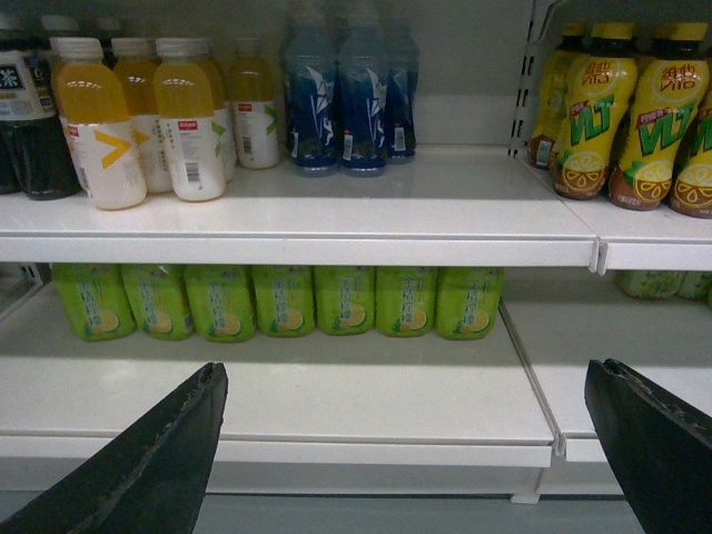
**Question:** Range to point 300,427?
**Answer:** Estimated at 58.2 cm.

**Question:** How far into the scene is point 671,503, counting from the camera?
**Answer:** Its depth is about 7.6 cm.

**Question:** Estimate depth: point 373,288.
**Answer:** It's about 69.3 cm away.

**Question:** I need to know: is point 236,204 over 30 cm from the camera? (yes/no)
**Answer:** yes

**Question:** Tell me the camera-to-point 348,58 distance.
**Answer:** It's 58.9 cm away.

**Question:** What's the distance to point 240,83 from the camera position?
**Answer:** 62.0 cm.

